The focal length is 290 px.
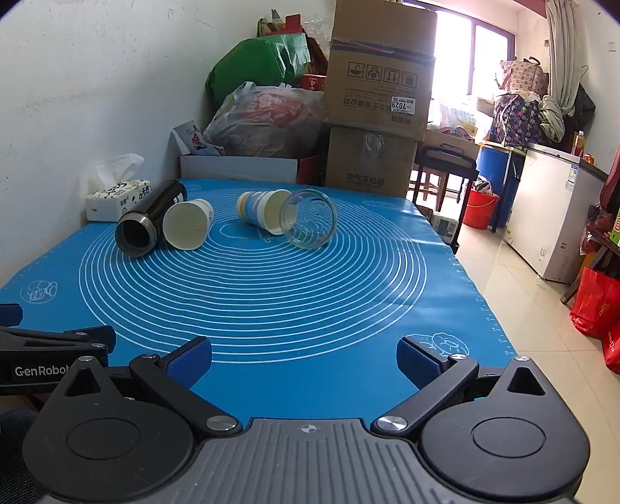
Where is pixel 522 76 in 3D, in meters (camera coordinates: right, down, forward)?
(1.884, -1.741, 1.592)

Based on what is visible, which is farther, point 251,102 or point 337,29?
point 251,102

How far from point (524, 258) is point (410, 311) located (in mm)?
1976

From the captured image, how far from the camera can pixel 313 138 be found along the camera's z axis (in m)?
0.82

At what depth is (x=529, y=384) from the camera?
0.07m

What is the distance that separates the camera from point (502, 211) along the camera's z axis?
211.8 cm

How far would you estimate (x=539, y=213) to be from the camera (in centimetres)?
151.9

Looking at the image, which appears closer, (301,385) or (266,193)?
(301,385)

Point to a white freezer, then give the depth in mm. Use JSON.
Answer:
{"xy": [550, 209], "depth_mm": 1384}

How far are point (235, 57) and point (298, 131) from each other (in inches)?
14.31

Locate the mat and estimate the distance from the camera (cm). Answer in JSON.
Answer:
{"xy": [271, 291], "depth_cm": 31.6}

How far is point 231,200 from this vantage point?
1.919 feet

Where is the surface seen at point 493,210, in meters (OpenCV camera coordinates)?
(1.568, -0.530, 2.078)

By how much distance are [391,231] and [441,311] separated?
237 millimetres

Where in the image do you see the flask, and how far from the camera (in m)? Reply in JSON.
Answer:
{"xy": [149, 219], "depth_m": 0.336}

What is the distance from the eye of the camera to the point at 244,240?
0.42 m

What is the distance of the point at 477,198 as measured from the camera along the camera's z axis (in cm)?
201.4

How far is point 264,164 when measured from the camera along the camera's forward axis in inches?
28.62

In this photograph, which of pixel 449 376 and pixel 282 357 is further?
pixel 282 357

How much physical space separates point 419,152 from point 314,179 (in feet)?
1.06
